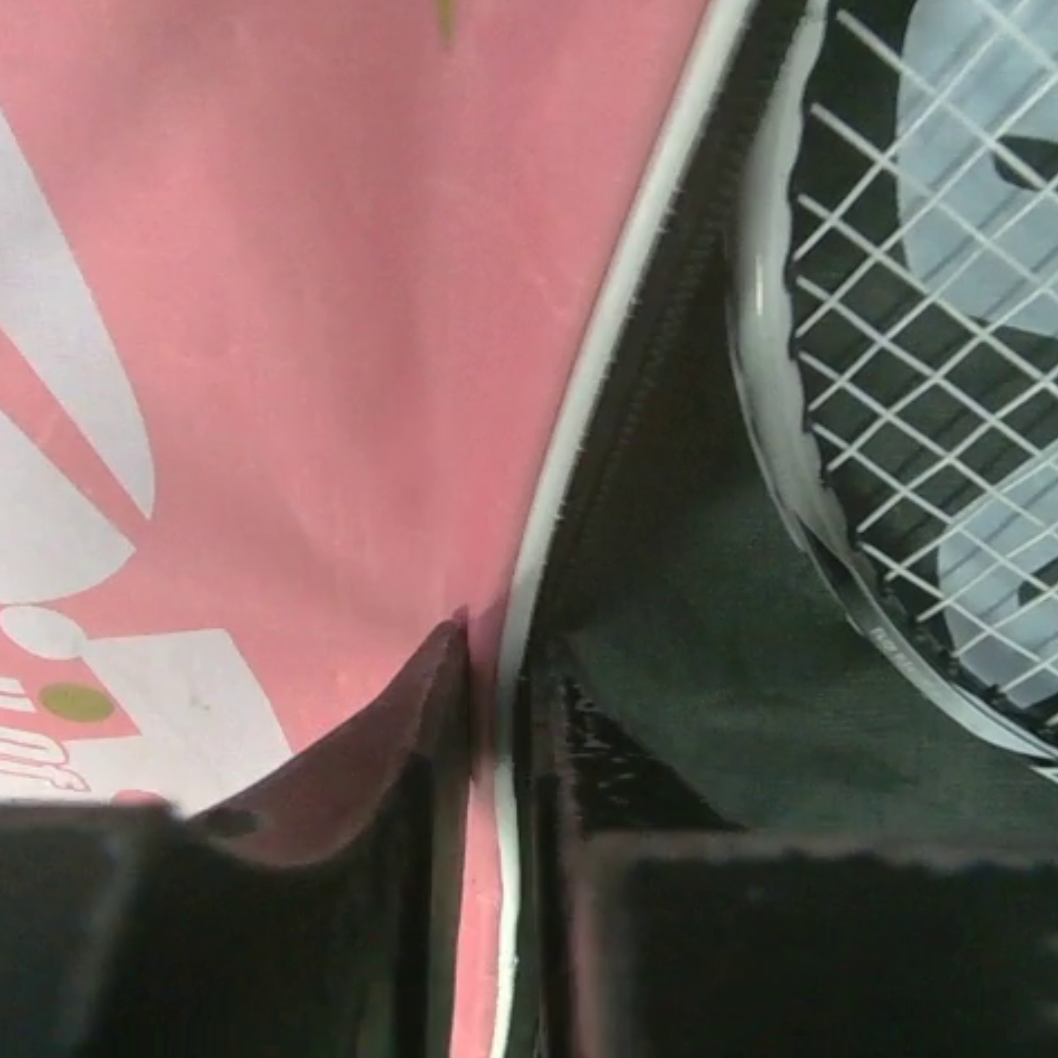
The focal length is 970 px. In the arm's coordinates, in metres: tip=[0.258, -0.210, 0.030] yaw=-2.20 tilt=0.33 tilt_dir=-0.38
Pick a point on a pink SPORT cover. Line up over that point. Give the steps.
Pink SPORT cover: pixel (104, 269)
Going straight down, the gripper lands at: (506, 640)
Error right in the image ~ -0.059 m
Error up in the image ~ 0.052 m
Image right, in the arm's axes = (cos(yaw), sin(yaw)) = (cos(-2.20), sin(-2.20)) = (-0.589, -0.808)
Image up, in the arm's axes = (-sin(yaw), cos(yaw)) = (0.808, -0.589)
Move = error right * image right + error up * image up = -0.059 * (-0.589, -0.808) + 0.052 * (0.808, -0.589) = (0.077, 0.017) m
New position = tip + move = (0.258, -0.210) + (0.077, 0.017) = (0.335, -0.193) m
Length of the move = sqrt(0.077**2 + 0.017**2) = 0.079 m
Lined up to begin with (within 0.02 m)? 0.079 >= 0.02, so no
